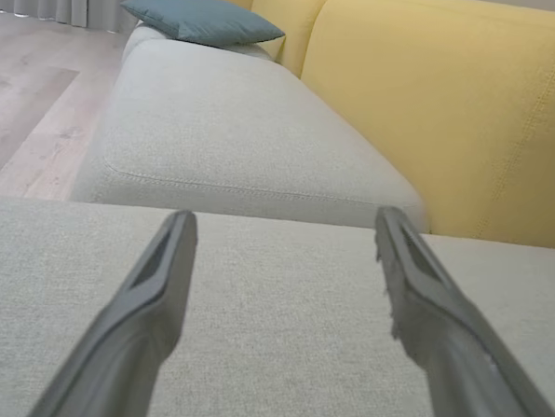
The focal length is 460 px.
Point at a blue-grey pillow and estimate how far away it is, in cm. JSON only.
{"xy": [206, 21], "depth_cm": 165.5}
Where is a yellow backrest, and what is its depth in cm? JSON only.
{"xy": [508, 99], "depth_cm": 69.4}
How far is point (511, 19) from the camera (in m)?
0.767
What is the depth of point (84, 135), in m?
1.541
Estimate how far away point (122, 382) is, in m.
0.066
